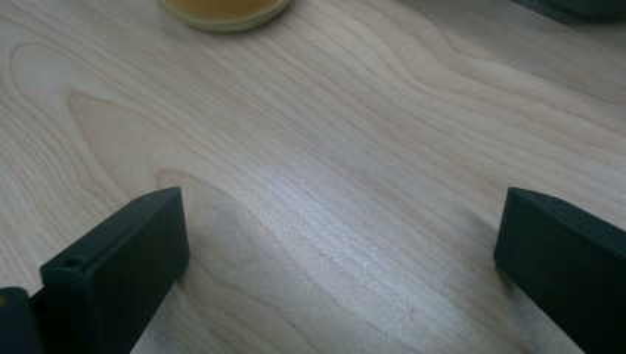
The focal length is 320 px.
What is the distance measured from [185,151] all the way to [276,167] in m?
0.04

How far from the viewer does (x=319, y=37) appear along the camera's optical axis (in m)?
0.15

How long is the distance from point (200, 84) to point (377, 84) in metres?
0.07

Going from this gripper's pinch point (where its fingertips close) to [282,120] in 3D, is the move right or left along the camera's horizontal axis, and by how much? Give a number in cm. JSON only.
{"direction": "left", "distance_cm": 2.1}

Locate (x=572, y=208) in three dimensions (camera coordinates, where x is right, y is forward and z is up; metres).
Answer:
(0.058, 0.071, -0.007)

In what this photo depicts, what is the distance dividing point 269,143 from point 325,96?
3.2 cm

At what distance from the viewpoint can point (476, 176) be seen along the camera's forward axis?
0.374 feet

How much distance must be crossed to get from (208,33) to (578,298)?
0.16 metres

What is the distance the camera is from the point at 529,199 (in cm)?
7.4

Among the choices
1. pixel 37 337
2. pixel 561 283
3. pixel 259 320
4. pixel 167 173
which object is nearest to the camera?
pixel 37 337

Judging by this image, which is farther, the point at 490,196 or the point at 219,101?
the point at 219,101

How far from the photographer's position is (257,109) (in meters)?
0.13

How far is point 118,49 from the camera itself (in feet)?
0.48

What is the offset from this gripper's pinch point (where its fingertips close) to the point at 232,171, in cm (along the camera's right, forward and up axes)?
(-3.8, 0.3, 0.8)

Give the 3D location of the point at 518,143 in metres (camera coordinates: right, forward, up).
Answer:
(0.078, 0.120, 0.013)

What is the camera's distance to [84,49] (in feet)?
0.48

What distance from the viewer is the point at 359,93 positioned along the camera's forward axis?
0.436 ft

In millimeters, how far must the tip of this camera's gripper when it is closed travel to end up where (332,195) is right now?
2

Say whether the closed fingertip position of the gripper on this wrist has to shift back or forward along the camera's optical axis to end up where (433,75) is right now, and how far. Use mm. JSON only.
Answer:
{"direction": "forward", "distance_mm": 25}

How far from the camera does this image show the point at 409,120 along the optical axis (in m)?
0.13

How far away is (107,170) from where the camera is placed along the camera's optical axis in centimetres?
11.6

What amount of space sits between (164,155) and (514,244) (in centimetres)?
11.5

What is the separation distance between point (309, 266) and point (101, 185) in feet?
0.26

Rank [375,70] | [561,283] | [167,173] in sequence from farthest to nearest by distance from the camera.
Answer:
[375,70] > [167,173] > [561,283]

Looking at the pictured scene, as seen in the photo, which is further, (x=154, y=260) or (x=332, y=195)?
(x=332, y=195)

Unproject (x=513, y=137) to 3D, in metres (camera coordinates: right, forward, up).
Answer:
(0.077, 0.122, 0.015)

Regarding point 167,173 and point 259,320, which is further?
point 167,173
